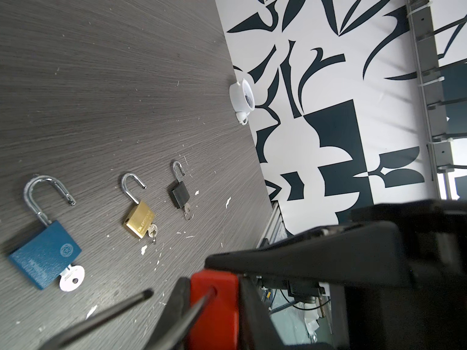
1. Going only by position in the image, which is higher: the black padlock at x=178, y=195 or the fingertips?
The black padlock at x=178, y=195
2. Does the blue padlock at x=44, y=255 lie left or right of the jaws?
Left
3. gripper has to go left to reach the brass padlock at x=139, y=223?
Yes
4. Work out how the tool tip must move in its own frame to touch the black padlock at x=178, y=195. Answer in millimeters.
47mm left, 75mm down, 200mm forward
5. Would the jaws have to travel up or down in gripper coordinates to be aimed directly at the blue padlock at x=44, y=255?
Down
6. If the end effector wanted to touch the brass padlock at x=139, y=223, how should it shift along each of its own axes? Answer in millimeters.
83mm left, 69mm down, 130mm forward
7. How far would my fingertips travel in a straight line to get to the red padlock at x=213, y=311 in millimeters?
12mm
